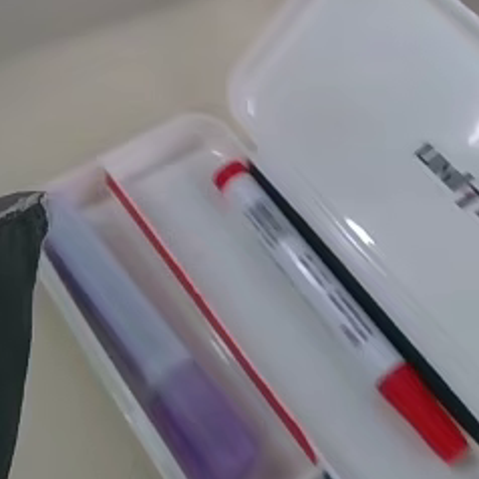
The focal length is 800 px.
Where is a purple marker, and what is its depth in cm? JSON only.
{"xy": [192, 413], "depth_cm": 23.9}
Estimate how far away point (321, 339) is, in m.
0.267
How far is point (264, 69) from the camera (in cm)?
31.4
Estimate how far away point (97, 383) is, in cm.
26.0
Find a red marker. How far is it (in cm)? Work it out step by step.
Pixel: (399, 383)
Endpoints: (221, 168), (461, 458)
Apparent span = √((461 - 221)² + (458 - 168)²) = 376 px
True span ≈ 12.8 cm
Distance from the camera = focal length · true span / apparent span = 800 · 12.8 / 376 = 27.2 cm
